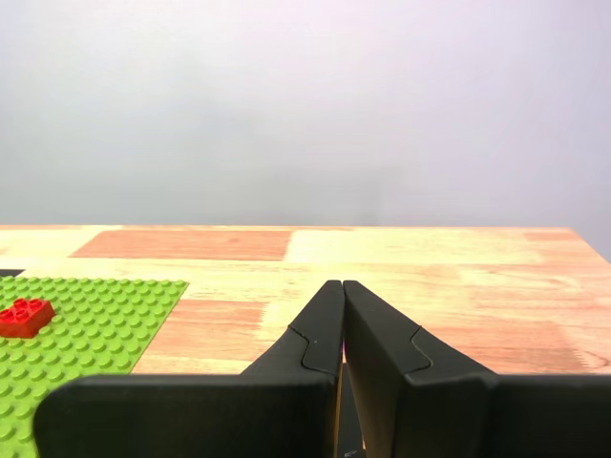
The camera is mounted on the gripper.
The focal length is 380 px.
the surface at (138, 129) vs the surface at (215, 281) depth delta = 61.4 cm
range the surface at (215, 281) to the surface at (138, 129) = 79.1 cm
more distant of the surface at (284, 306) / the surface at (423, 52) = the surface at (423, 52)
distance between the surface at (420, 79) and the surface at (284, 306) = 74.0 cm
camera depth of the surface at (420, 79) = 90.0 cm
depth of the surface at (101, 176) = 111.4 cm
the surface at (318, 260) depth = 44.8 cm
